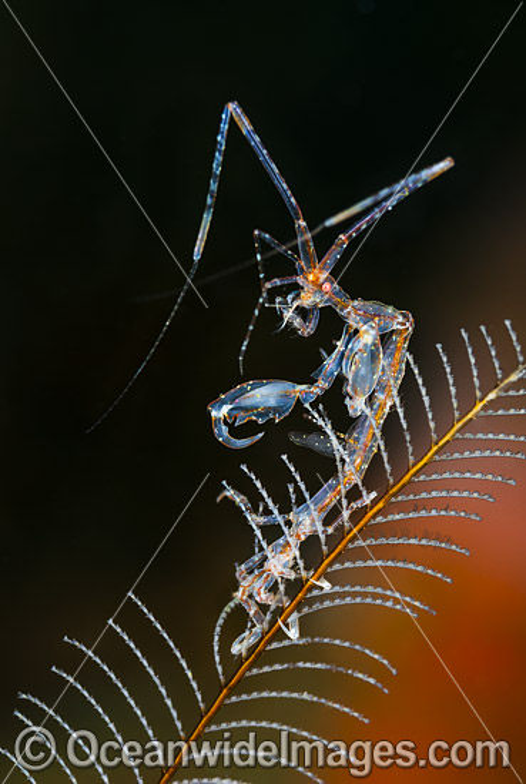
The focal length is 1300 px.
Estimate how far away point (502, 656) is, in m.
0.059
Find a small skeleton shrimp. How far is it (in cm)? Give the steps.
Pixel: (347, 359)
Edge pixels: (240, 107), (291, 633)
Size in pixels = sqrt((291 - 240)**2 + (633 - 107)**2) = 528 px
Real size ~ 2.0 cm
Distance = focal length * real size / size in pixels = 1300 * 2.0 / 528 = 4.9 cm
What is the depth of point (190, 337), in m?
0.058
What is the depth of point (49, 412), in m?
0.059
